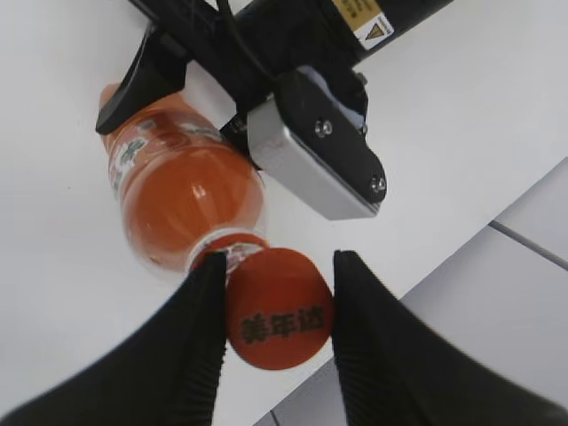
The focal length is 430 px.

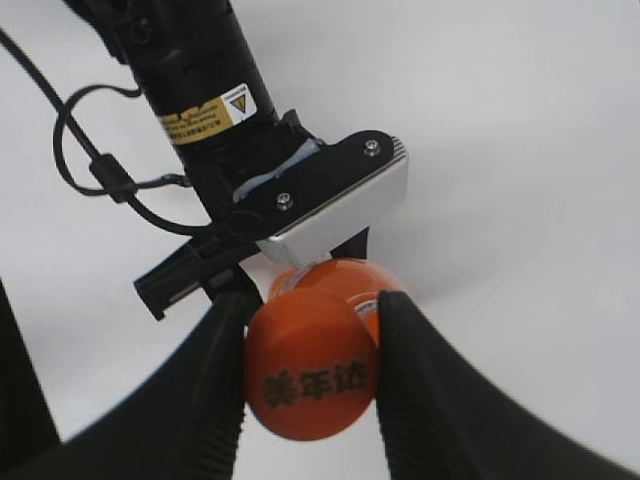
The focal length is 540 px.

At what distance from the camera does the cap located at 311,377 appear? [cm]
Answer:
11.0 cm.
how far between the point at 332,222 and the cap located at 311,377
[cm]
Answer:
11.8 cm.
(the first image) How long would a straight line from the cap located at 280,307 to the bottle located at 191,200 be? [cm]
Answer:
6.5 cm.
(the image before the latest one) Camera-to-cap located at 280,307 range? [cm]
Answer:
10.8 cm.
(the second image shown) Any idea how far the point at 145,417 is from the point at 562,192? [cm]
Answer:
44.2 cm.
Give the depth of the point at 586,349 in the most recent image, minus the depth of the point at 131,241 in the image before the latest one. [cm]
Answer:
27.3 cm.
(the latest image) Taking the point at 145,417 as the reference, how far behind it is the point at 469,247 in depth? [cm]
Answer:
36.1 cm.
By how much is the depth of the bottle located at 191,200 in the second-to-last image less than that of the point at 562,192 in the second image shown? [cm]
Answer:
29.1 cm.
